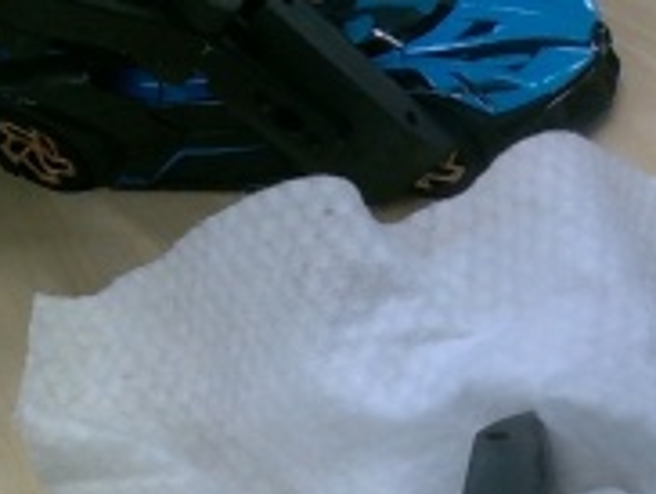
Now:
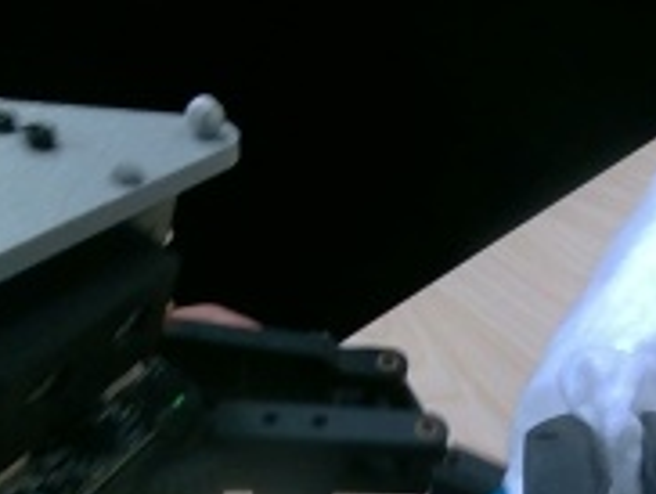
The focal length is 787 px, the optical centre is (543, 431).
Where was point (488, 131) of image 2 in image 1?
out of view
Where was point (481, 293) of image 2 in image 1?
out of view
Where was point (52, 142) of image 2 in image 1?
out of view
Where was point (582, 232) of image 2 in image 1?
out of view
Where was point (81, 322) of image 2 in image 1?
out of view
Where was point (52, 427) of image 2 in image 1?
out of view
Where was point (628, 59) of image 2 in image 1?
out of view
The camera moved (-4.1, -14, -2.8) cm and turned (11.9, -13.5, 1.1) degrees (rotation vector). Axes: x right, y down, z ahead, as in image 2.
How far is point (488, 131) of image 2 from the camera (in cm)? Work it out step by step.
In image 1: out of view, so can't triangulate
Depth ≈ 78.6 cm
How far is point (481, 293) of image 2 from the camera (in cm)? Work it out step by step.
In image 1: out of view, so can't triangulate
Depth ≈ 46.1 cm
